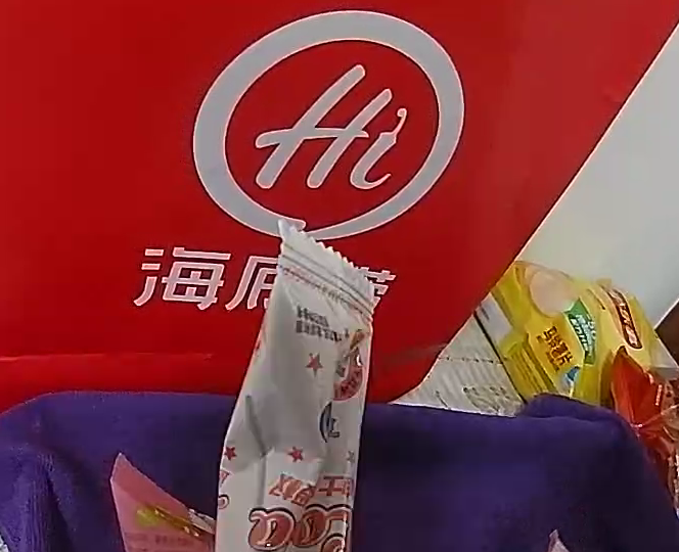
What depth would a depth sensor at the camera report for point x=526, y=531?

29.2 cm

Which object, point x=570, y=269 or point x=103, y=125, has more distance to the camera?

Point x=570, y=269

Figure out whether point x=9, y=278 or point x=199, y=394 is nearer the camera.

Point x=9, y=278

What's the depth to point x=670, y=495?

33.2 cm

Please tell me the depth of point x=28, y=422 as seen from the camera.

19.7 cm

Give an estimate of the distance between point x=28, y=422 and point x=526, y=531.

24.1 cm

